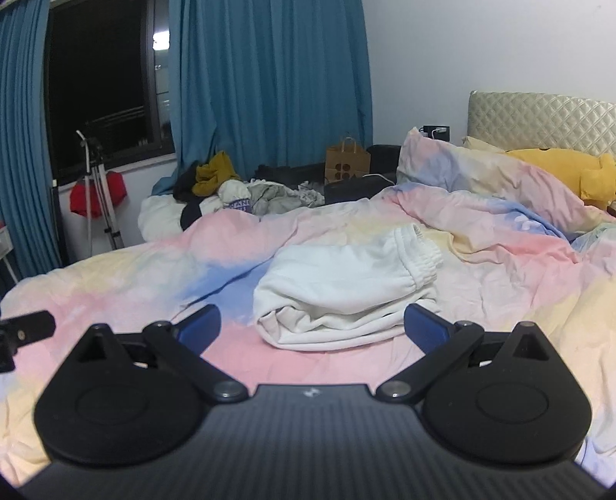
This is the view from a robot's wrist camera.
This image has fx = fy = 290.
* **depth to the spot at pixel (399, 215):** 90 cm
* **tripod pixel:** (106, 192)
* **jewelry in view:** no
* **pixel of the brown paper bag:** (347, 160)
